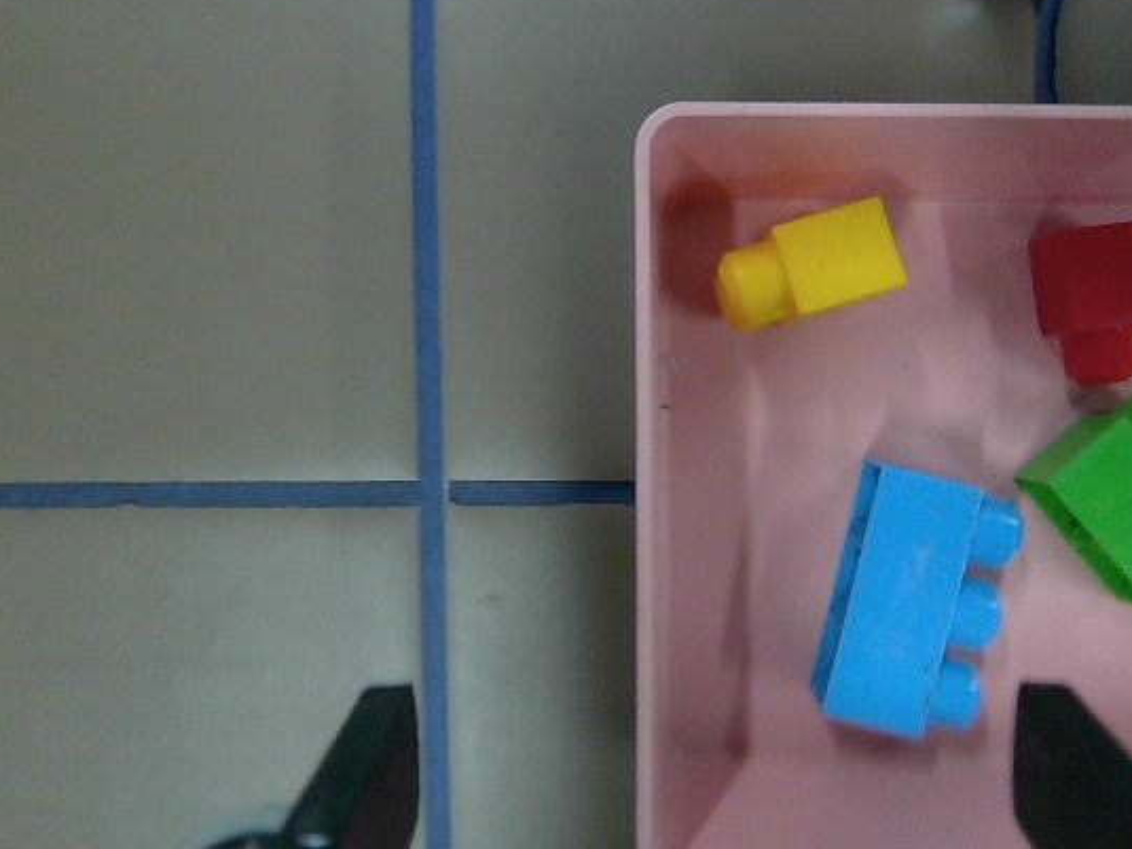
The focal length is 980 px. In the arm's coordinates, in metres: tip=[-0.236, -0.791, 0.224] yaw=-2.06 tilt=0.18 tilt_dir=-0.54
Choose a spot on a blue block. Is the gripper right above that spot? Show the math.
Blue block: pixel (906, 600)
Going straight down, the gripper lands at: (680, 527)
Error right in the picture ≈ 0.080 m
Error up in the picture ≈ -0.024 m
Picture right, in the arm's axes = (cos(yaw), sin(yaw)) = (cos(-2.06), sin(-2.06)) = (-0.470, -0.883)
Picture up, in the arm's axes = (-sin(yaw), cos(yaw)) = (0.883, -0.470)
Move = error right · picture right + error up · picture up = 0.080 · (-0.470, -0.883) + (-0.024) · (0.883, -0.470) = (-0.059, -0.059) m
Goal = tip + move = (-0.236, -0.791) + (-0.059, -0.059) = (-0.295, -0.850) m
Length of the move = √((-0.059)² + (-0.059)²) = 0.083 m
Lined up (within 0.02 m)? 0.083 ≥ 0.02, so no
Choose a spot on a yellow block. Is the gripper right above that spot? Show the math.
Yellow block: pixel (832, 257)
Going straight down, the gripper lands at: (680, 527)
Error right in the picture ≈ 0.055 m
Error up in the picture ≈ 0.098 m
Picture right, in the arm's axes = (cos(yaw), sin(yaw)) = (cos(-2.06), sin(-2.06)) = (-0.470, -0.883)
Picture up, in the arm's axes = (-sin(yaw), cos(yaw)) = (0.883, -0.470)
Move = error right · picture right + error up · picture up = 0.055 · (-0.470, -0.883) + 0.098 · (0.883, -0.470) = (0.061, -0.095) m
Goal = tip + move = (-0.236, -0.791) + (0.061, -0.095) = (-0.175, -0.886) m
Length of the move = √(0.061² + (-0.095)²) = 0.113 m
Lined up (within 0.02 m)? 0.113 ≥ 0.02, so no
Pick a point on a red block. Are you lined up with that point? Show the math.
Red block: pixel (1090, 272)
Going straight down, the gripper lands at: (680, 527)
Error right in the picture ≈ 0.152 m
Error up in the picture ≈ 0.093 m
Picture right, in the arm's axes = (cos(yaw), sin(yaw)) = (cos(-2.06), sin(-2.06)) = (-0.470, -0.883)
Picture up, in the arm's axes = (-sin(yaw), cos(yaw)) = (0.883, -0.470)
Move = error right · picture right + error up · picture up = 0.152 · (-0.470, -0.883) + 0.093 · (0.883, -0.470) = (0.011, -0.178) m
Goal = tip + move = (-0.236, -0.791) + (0.011, -0.178) = (-0.225, -0.969) m
Length of the move = √(0.011² + (-0.178)²) = 0.178 m
Lined up (within 0.02 m)? 0.178 ≥ 0.02, so no
